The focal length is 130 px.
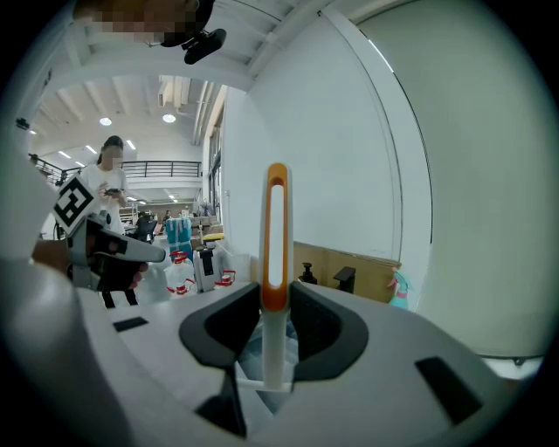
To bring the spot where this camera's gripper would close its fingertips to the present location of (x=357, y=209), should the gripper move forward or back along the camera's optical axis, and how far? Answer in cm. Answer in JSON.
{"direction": "forward", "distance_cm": 36.9}

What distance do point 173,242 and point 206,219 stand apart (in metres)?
0.984

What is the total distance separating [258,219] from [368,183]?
34.24 inches

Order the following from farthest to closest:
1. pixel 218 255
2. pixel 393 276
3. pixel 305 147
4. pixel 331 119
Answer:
pixel 218 255
pixel 305 147
pixel 331 119
pixel 393 276

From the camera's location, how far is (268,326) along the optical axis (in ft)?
0.321

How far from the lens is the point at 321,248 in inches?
23.87

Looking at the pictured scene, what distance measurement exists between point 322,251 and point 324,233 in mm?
83

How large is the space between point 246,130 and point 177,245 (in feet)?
6.734

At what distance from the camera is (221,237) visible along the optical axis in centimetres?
214.5

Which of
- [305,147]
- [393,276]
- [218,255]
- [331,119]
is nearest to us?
[393,276]

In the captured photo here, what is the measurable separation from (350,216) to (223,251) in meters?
1.344

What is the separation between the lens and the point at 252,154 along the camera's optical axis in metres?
1.179

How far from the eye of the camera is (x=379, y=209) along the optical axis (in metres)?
0.407

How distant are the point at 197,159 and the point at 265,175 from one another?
7.080 meters

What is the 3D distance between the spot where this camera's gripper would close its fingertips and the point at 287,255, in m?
0.027

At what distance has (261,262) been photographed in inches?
4.28

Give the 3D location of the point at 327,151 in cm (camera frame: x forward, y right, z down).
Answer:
(56.1, 22.7, -32.6)

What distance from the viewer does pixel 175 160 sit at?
15.475 feet

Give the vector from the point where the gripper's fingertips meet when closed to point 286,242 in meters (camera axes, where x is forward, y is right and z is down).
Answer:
(0.011, 0.013, -0.033)

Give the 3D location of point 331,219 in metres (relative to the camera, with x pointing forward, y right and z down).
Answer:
(0.575, 0.234, -0.004)

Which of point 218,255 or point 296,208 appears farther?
point 218,255

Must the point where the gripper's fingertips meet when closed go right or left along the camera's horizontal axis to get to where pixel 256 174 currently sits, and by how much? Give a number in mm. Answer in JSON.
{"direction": "left", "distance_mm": 203}

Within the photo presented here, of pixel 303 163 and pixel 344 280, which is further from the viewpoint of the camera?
pixel 303 163

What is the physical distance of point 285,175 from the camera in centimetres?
12.5

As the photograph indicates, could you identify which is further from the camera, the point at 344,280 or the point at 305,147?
the point at 305,147

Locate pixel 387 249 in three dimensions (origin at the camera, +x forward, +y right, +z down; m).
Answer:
(0.386, 0.381, 0.102)

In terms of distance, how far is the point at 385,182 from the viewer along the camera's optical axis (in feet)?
1.255
